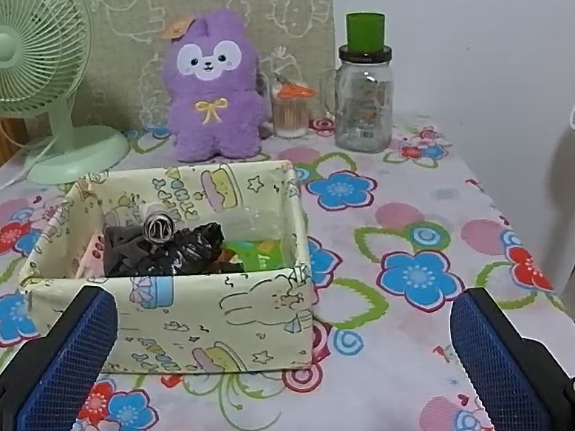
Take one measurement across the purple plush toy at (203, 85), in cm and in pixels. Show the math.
Physical size ≈ 12.4 cm
Opposite edges: (168, 89), (255, 81)
Apparent size = √((255 − 168)² + (89 − 81)²) = 87 px
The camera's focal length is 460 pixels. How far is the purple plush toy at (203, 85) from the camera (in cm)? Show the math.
Distance from the camera = focal length × physical size / apparent size = 460 × 12.4 / 87 = 65.6 cm
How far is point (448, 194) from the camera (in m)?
0.516
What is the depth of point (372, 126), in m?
0.607
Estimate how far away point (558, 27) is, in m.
0.677
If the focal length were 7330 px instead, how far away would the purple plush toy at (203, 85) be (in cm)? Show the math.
Distance from the camera = focal length × physical size / apparent size = 7330 × 12.4 / 87 = 1044.7 cm
